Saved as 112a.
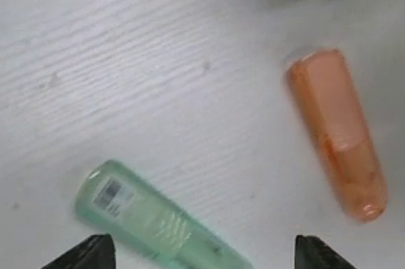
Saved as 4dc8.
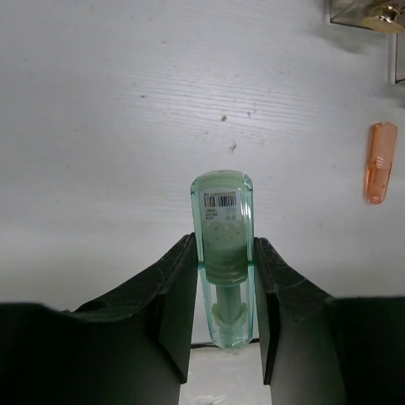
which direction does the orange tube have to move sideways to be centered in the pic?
left
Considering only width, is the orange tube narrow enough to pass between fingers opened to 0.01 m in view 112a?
no
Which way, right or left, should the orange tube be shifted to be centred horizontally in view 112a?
left
